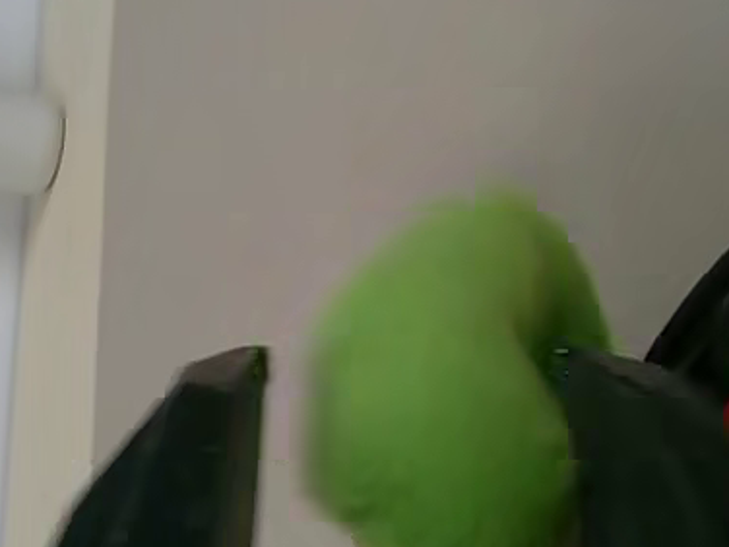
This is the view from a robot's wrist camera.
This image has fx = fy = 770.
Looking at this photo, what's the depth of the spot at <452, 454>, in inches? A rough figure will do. 3 in
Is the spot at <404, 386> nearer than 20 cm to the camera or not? yes
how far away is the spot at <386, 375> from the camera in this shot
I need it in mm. 90 mm
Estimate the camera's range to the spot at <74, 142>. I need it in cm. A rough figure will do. 50 cm
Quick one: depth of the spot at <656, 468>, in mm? 76 mm
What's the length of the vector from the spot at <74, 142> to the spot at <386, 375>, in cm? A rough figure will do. 47 cm
